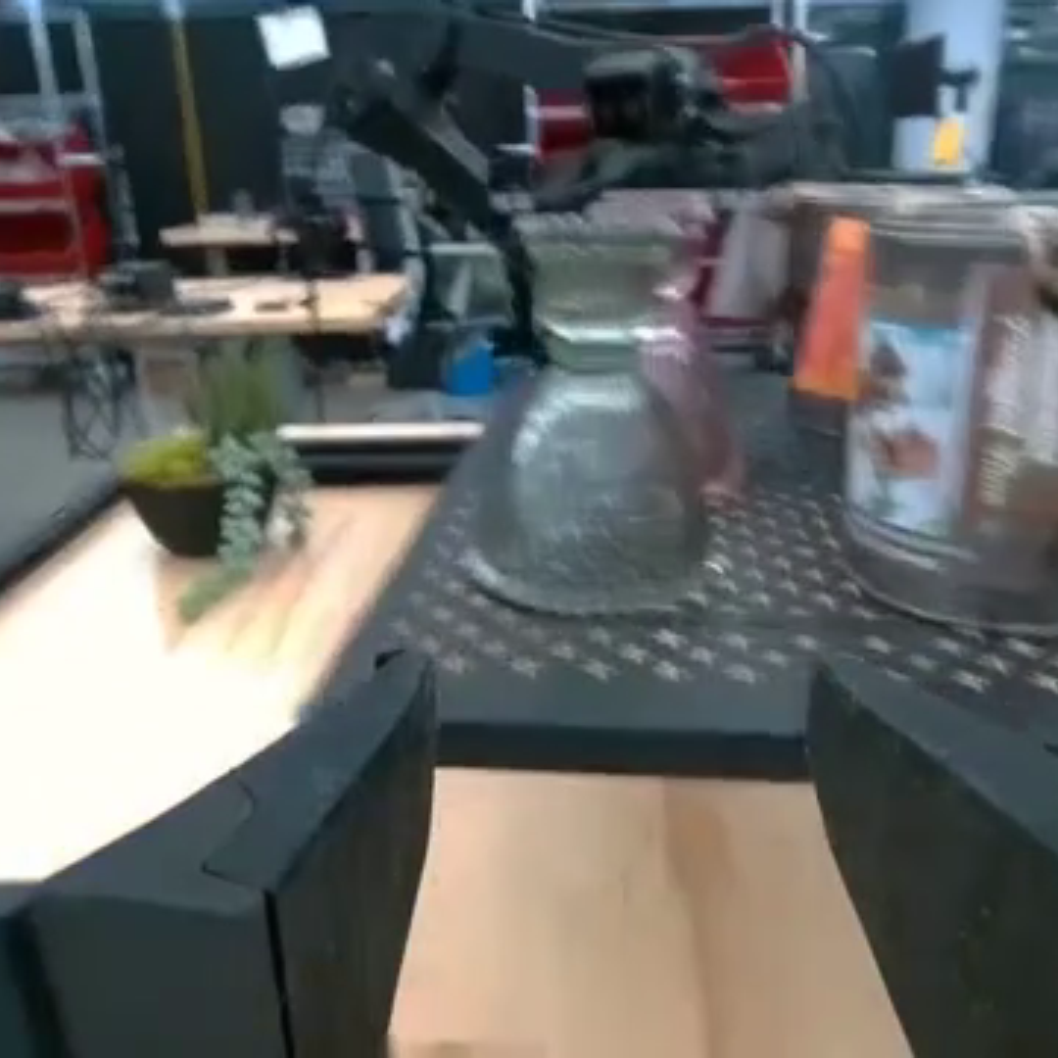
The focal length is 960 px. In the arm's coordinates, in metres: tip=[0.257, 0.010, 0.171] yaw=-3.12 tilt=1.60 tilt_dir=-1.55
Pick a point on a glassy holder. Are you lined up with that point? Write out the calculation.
Glassy holder: at (595, 442)
Spot straight below the gripper: below the picture
Gap right in the picture ≈ 0.001 m
Gap up in the picture ≈ 0.131 m
Picture right, in the arm's axes = (cos(yaw), sin(yaw)) = (cos(-3.12), sin(-3.12)) = (-1.000, -0.022)
Picture up, in the arm's axes = (-sin(yaw), cos(yaw)) = (0.022, -1.000)
Move = gap right · picture right + gap up · picture up = 0.001 · (-1.000, -0.022) + 0.131 · (0.022, -1.000) = (0.002, -0.131) m
New position = tip + move = (0.257, 0.010) + (0.002, -0.131) = (0.259, -0.121) m
Length of the move = √(0.002² + (-0.131)²) = 0.131 m
Lined up (within 0.02 m)? 0.131 ≥ 0.02, so no
